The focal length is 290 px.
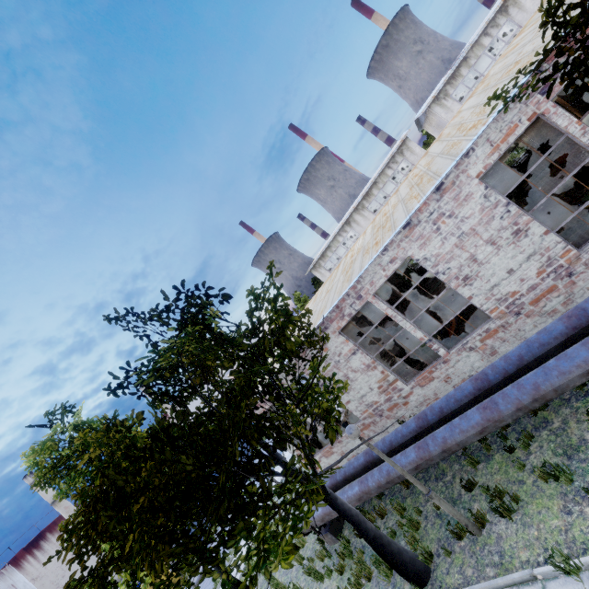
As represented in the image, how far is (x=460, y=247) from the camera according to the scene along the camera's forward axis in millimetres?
8336

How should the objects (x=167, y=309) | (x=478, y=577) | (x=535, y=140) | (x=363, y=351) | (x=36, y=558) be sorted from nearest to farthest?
(x=167, y=309)
(x=478, y=577)
(x=363, y=351)
(x=535, y=140)
(x=36, y=558)

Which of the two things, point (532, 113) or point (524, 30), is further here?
point (524, 30)

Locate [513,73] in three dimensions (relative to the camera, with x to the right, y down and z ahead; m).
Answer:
(5.76, -5.84, 7.77)

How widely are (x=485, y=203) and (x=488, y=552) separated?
782 cm

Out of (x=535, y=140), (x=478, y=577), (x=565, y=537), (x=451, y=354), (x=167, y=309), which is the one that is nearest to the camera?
(x=167, y=309)

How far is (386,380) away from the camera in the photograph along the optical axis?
1084cm

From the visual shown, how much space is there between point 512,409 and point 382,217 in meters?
8.50

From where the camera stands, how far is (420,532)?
294 inches

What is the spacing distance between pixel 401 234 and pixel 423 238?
2.07 feet

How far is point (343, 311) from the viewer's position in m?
10.4

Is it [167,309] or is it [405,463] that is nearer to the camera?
[167,309]

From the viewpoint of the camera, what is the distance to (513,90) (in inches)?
266

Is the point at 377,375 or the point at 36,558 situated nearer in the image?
the point at 377,375

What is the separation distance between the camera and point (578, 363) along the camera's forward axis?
214 inches

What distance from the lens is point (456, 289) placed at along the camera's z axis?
8.80 meters

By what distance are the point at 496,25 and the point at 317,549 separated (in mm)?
34250

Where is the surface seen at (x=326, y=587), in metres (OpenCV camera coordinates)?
(0.98, 9.01, 9.05)

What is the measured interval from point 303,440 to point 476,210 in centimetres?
728

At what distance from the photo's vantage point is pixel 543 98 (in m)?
6.64

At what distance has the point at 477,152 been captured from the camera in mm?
7414

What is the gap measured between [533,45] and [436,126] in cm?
2734

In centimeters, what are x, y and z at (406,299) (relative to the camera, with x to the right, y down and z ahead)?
(710, 32, 1870)
